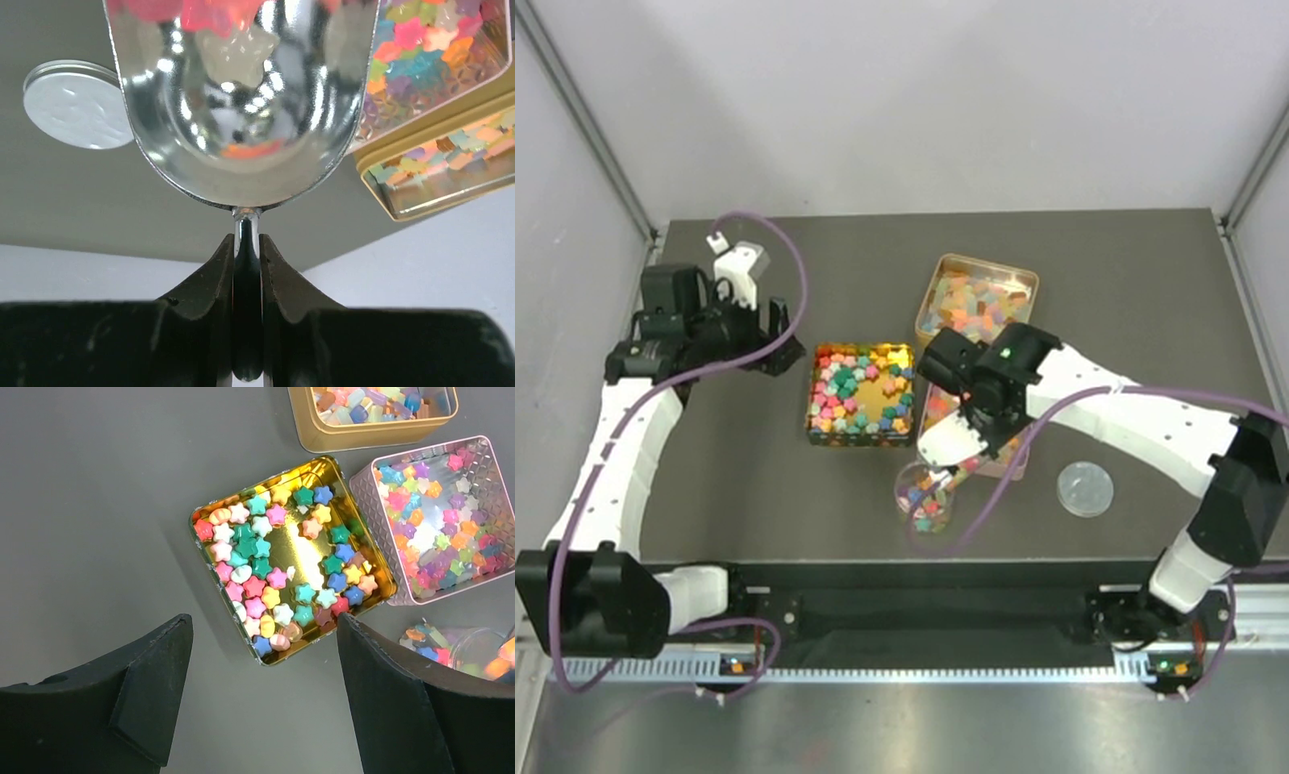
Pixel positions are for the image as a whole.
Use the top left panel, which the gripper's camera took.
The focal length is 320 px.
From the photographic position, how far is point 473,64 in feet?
0.753

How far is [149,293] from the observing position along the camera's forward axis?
596mm

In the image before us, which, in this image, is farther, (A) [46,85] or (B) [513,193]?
(B) [513,193]

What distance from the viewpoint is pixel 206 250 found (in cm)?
58.7

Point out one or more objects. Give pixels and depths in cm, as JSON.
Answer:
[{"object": "metal scoop", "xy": [242, 137], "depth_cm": 10.6}]

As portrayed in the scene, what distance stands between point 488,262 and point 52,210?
0.656 m

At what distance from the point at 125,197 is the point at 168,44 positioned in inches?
12.76

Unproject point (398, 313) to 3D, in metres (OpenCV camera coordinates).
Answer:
(0.015, 0.012, 0.033)

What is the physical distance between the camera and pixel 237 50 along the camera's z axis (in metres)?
0.093

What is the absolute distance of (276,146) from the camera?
10.9 cm

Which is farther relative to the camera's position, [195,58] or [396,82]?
[396,82]

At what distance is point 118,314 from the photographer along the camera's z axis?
0.033 metres

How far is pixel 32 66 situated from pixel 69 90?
0.087 feet

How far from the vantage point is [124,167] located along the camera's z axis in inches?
13.09

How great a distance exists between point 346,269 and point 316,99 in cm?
68.0

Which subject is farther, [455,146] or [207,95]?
[455,146]

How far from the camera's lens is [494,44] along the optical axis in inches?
8.39

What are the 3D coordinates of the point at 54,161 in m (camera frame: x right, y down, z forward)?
(-0.201, -0.034, 0.310)
